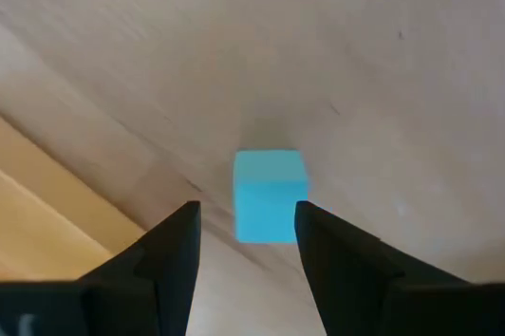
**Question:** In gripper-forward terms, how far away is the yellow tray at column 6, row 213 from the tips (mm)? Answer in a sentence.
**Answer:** Along the tool axis, the yellow tray at column 6, row 213 sits beyond the tool tip by 52 mm.

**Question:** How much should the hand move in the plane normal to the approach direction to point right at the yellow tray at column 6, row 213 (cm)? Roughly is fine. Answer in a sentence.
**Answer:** The alignment correction needed for the yellow tray at column 6, row 213 in the end effector's frame is 13 cm to the left and 3 cm down.

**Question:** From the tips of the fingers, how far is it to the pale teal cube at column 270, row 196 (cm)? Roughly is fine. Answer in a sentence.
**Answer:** The gap between the jaw tips and the pale teal cube at column 270, row 196 is about 1 cm.

